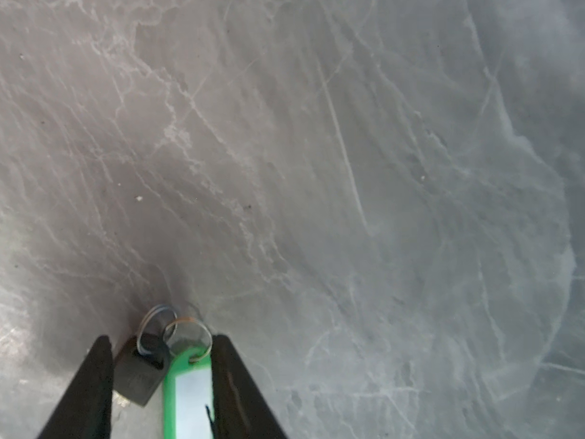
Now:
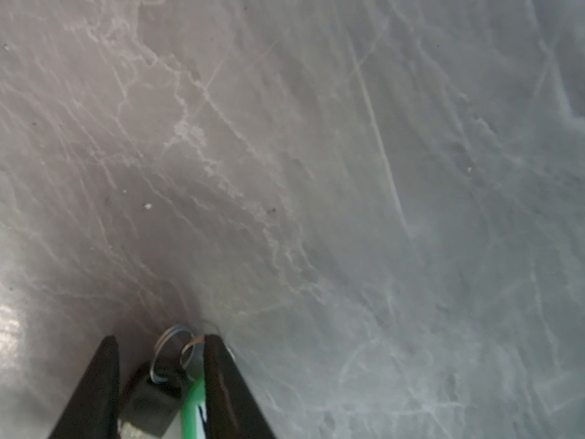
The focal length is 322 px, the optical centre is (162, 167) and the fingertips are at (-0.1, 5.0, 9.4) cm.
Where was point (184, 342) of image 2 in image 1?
[168, 321]
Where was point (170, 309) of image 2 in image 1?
[156, 290]
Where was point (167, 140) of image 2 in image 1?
[157, 141]
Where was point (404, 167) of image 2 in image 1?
[365, 173]
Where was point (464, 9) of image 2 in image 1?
[418, 38]
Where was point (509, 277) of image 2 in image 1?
[459, 275]
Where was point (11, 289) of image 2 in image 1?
[16, 266]
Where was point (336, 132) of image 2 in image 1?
[305, 140]
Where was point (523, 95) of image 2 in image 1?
[470, 115]
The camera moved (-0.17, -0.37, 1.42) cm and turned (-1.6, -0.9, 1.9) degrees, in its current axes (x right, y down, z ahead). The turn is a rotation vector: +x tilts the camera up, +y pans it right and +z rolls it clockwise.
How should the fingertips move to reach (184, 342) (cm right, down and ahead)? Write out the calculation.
Same point in image 1: (168, 321)
Lens distortion: small
Corrected for the turn = (168, 321) rotated by (1.6, 0.9, -1.9) degrees = (178, 310)
Disparity in y = 310 - 342 = -32 px
Pixels from centre = 310 - 167 = 143 px
Depth = (focal length * move down - pixels from centre * move ahead) / disparity = (322 * (-0.37) - 143 * 1.42) / (-32) = (-119.14 - 203.06) / (-32) = -322.2 / (-32) = 10.1 cm
Right of the camera: about 0.7 cm
Down from the camera: about 5.2 cm
Offset = (right, down, depth) - fingertips = (0.7, 5.2, 10.1) - (-0.1, 5.0, 9.4) = (0.8, 0.2, 0.7) cm
Would closing now pinch that exact spot? maybe
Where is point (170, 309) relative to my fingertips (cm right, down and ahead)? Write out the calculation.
Same point in image 1: (156, 290)
Lens distortion: small
Corrected for the turn = (156, 290) rotated by (1.6, 0.9, -1.9) degrees = (165, 280)
Disparity in y = 280 - 309 = -29 px
Pixels from centre = 280 - 167 = 113 px
Depth = (focal length * move down - pixels from centre * move ahead) / disparity = (322 * (-0.37) - 113 * 1.42) / (-29) = (-119.14 - 160.46) / (-29) = -279.6 / (-29) = 9.6 cm
Right of the camera: about 0.2 cm
Down from the camera: about 4.0 cm
Offset = (right, down, depth) - fingertips = (0.2, 4.0, 9.6) - (-0.1, 5.0, 9.4) = (0.3, -1.0, 0.2) cm
Would closing now pinch that exact spot? maybe
